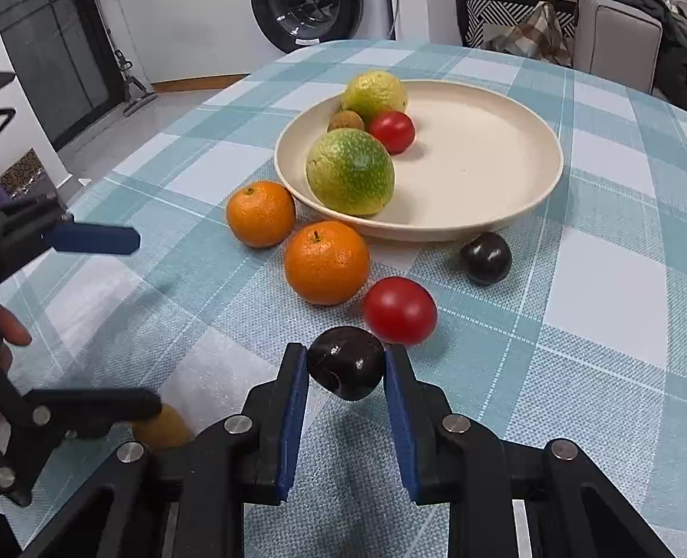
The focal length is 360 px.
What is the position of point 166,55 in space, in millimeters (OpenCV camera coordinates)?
(-1064, -1335, 1671)

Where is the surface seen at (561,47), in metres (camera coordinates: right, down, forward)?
(0.904, -0.947, 1.060)

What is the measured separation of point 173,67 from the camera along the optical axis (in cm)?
173.6

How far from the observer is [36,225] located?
14.5 cm

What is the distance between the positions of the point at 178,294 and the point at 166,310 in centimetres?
1.3

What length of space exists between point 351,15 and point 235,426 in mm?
1289

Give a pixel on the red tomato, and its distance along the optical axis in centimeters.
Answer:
(400, 311), 14.4 centimeters

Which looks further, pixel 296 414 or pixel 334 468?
pixel 334 468

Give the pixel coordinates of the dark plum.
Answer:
[347,371]

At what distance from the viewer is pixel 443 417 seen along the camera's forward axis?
0.09 m

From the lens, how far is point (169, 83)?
186.8 cm

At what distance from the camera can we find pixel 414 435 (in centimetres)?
7.9

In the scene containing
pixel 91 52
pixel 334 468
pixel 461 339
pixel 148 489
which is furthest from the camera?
pixel 91 52

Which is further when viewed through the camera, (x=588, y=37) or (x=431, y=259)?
(x=588, y=37)

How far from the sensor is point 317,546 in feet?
0.36

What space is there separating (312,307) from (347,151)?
0.08 metres

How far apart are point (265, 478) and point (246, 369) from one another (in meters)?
0.10

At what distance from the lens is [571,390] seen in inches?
5.17

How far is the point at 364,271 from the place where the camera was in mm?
168
